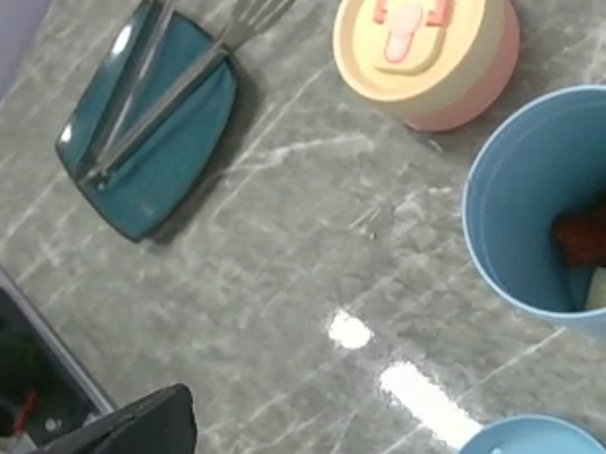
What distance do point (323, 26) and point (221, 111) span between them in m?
0.11

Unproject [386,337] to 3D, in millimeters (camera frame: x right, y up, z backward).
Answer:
(59, -78, -544)

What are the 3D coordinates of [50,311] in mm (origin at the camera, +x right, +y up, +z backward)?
(-238, -83, -784)

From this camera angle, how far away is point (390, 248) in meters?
0.56

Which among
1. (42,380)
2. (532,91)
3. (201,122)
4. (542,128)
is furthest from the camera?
(42,380)

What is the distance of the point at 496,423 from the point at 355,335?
14.9 centimetres

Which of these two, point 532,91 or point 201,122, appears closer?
point 532,91

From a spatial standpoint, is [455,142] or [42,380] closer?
[455,142]

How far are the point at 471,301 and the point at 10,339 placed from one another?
453 mm

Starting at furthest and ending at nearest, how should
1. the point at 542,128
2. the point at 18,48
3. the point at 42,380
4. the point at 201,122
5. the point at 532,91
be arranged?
the point at 18,48 → the point at 42,380 → the point at 201,122 → the point at 532,91 → the point at 542,128

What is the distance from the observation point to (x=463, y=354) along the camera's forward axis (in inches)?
19.81

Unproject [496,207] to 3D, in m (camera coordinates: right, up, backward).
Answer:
(0.097, 0.010, -0.382)

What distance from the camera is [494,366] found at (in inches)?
19.19

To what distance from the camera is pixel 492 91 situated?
51.7 centimetres

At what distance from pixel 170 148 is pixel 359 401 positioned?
289 millimetres

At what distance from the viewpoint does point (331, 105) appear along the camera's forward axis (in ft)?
2.06

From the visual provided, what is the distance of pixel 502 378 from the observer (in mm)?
482

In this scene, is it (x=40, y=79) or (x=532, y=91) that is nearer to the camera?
(x=532, y=91)

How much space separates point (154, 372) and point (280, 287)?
0.482 ft

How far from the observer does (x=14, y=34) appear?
3.053 feet

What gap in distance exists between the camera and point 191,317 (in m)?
0.67

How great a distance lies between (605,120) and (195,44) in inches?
16.98

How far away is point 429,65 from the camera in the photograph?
503mm
